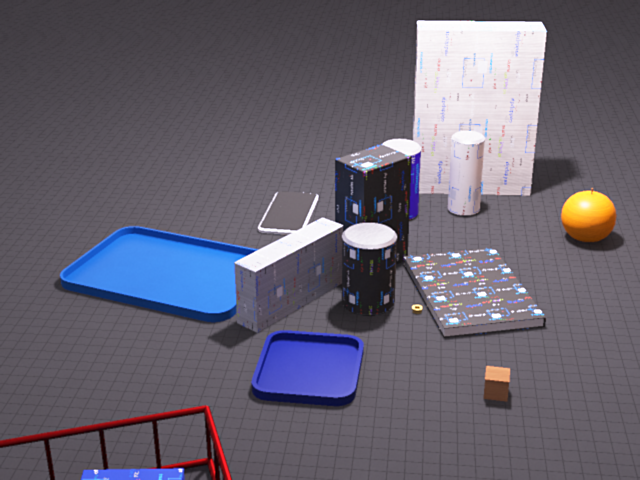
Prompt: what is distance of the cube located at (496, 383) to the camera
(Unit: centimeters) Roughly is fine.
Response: 118cm, roughly.

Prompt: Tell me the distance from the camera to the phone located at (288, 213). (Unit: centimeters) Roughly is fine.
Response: It's roughly 164cm from the lens.

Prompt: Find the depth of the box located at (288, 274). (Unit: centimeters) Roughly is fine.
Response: Around 134cm.

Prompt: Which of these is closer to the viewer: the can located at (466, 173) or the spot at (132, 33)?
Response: It's the can located at (466, 173).

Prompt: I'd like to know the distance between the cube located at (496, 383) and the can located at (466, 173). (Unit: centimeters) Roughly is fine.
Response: 51cm or so.

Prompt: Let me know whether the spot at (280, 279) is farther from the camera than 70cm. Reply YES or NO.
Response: YES

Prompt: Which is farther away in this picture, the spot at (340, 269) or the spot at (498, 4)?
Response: I think the spot at (498, 4).

